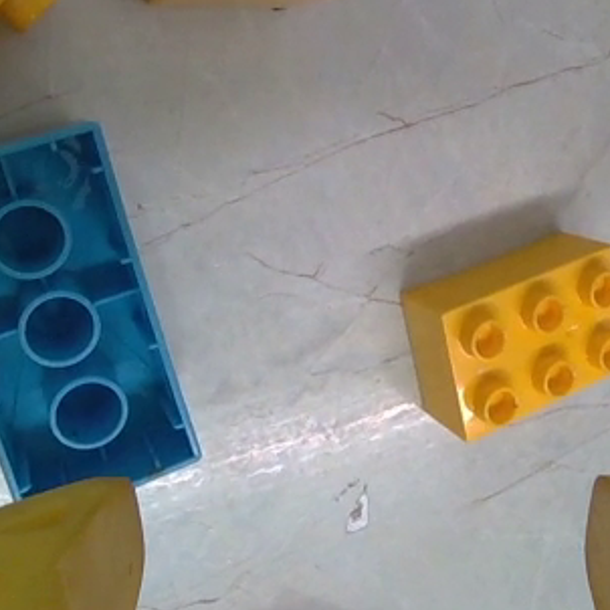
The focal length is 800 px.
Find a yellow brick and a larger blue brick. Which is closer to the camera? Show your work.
Yellow brick: pixel (518, 330), depth ≈ 17.6 cm
Larger blue brick: pixel (19, 227), depth ≈ 13.0 cm
Depths: 13.0 < 17.6
Closer: larger blue brick
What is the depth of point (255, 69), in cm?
16.2
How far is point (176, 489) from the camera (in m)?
0.169
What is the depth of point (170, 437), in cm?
14.5
